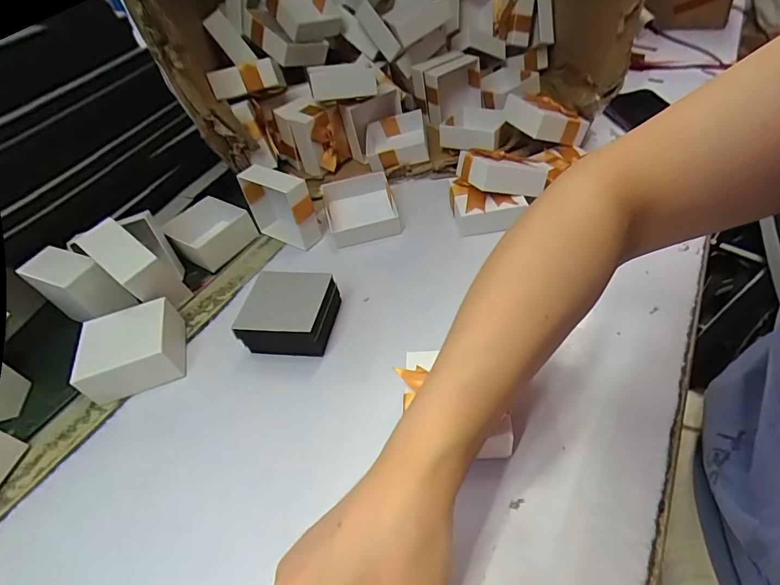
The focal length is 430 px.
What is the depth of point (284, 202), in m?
0.425
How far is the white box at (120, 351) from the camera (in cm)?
35.7
